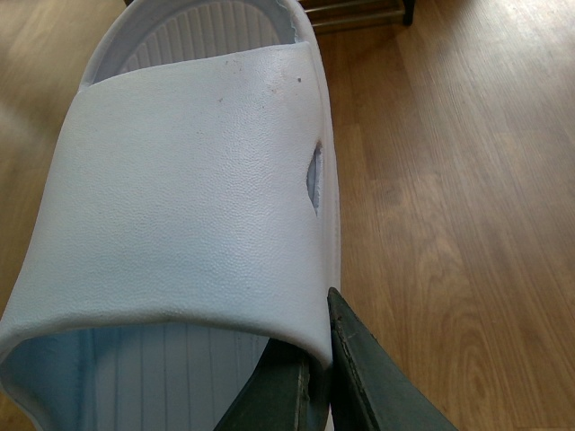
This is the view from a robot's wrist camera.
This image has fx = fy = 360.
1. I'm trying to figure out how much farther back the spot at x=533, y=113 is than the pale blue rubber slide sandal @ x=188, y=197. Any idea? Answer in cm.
54.4 cm
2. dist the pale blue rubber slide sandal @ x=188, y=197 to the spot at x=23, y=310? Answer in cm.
4.0 cm
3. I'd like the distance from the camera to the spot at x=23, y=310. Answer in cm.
7.1 cm
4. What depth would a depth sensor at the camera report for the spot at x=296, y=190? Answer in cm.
8.2 cm
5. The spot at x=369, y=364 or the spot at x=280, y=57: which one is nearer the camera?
the spot at x=369, y=364
